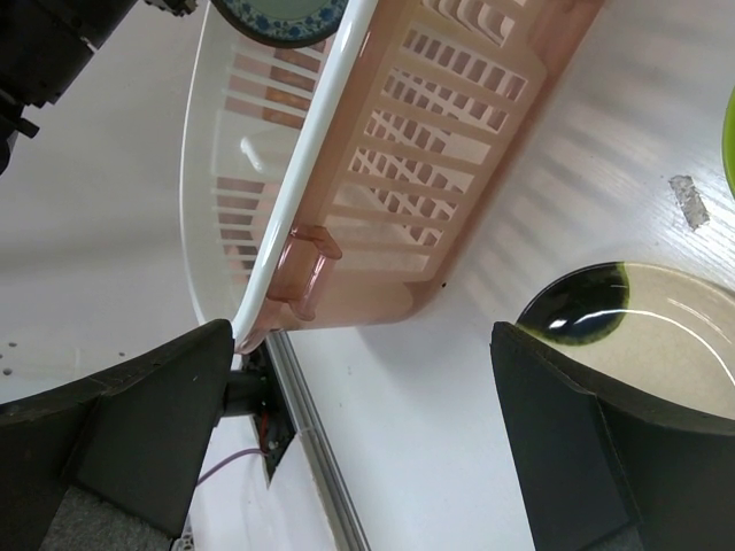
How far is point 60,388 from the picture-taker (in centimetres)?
8.6

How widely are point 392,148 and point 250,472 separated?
585 millimetres

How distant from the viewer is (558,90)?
29.3 centimetres

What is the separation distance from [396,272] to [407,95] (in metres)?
0.13

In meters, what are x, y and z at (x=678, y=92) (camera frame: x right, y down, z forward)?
(0.160, -0.096, 0.237)

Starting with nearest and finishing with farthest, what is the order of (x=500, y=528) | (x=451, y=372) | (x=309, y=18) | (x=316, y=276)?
(x=316, y=276)
(x=500, y=528)
(x=451, y=372)
(x=309, y=18)

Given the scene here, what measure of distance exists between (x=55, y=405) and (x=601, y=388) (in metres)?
0.10

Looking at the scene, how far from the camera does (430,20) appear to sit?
0.660 ft

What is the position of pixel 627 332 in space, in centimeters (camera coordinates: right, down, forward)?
(13.7, 3.3, 24.5)

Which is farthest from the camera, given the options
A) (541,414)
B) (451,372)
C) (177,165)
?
(177,165)

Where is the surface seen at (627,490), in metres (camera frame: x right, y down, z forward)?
(0.038, 0.033, 0.068)

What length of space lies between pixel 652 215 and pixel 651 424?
0.21m

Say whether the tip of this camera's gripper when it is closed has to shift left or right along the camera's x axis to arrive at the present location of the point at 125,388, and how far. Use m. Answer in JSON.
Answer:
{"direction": "left", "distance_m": 0.043}

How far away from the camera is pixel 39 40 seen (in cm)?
28.5

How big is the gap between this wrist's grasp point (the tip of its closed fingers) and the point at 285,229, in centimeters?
10.6

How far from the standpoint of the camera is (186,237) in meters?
0.42

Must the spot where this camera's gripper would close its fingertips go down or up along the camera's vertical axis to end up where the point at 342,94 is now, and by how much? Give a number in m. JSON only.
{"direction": "up", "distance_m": 0.100}

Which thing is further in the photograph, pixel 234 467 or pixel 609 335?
pixel 234 467

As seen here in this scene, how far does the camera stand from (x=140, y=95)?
600mm

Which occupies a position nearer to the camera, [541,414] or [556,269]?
[541,414]

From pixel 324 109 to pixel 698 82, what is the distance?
0.632 ft

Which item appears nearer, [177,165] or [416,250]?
[416,250]

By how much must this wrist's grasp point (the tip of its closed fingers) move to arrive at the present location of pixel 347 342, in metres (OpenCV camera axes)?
(-0.026, 0.056, 0.335)

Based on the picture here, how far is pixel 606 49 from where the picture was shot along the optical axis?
10.67 inches

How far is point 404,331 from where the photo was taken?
0.41 meters

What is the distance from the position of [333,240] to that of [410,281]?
10.5 cm

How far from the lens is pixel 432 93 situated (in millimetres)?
236
